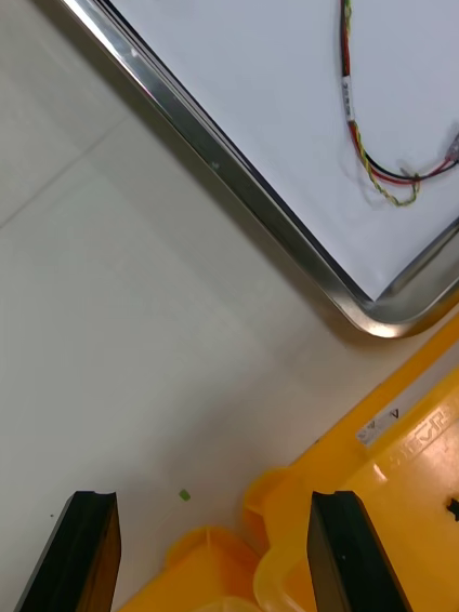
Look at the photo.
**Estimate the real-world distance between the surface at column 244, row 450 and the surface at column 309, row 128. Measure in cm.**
19.9

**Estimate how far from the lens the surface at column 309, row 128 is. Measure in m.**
0.244

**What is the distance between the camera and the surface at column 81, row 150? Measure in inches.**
8.8

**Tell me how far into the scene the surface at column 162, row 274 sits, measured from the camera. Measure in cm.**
24.3

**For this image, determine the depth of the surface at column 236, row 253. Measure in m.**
0.249

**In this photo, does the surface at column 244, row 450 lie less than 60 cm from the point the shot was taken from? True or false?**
True.

